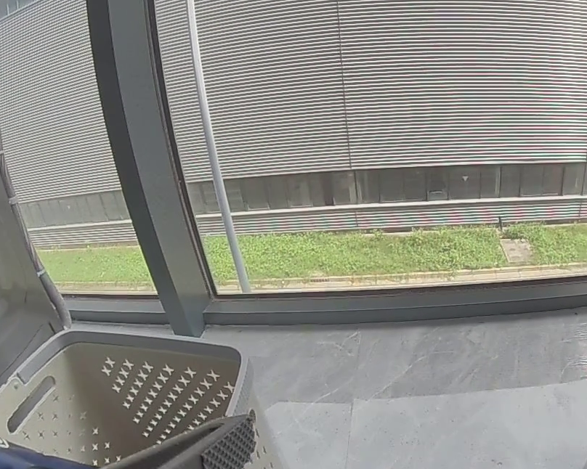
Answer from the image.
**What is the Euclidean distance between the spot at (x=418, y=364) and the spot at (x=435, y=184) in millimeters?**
458 millimeters

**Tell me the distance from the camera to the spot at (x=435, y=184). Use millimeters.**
914 millimeters

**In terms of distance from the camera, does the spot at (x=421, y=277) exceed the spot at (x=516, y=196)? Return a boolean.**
true

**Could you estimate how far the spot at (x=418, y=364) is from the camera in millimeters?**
849 millimeters

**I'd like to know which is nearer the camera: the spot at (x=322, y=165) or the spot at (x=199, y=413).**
the spot at (x=199, y=413)

